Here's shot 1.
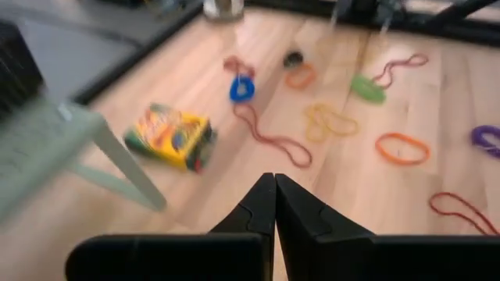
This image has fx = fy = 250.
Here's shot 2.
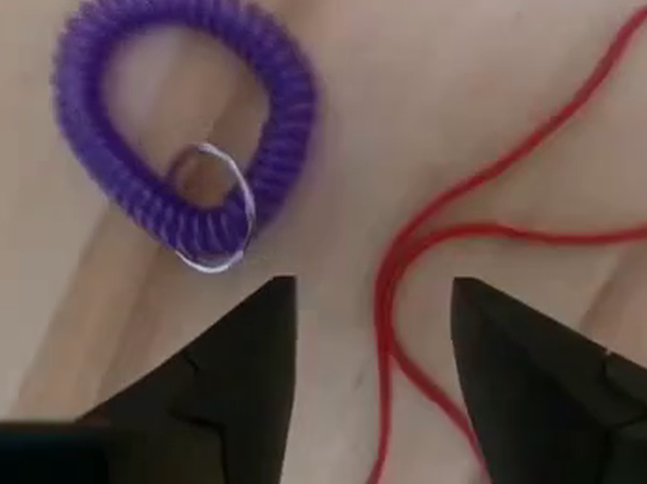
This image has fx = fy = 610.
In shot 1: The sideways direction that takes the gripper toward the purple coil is right.
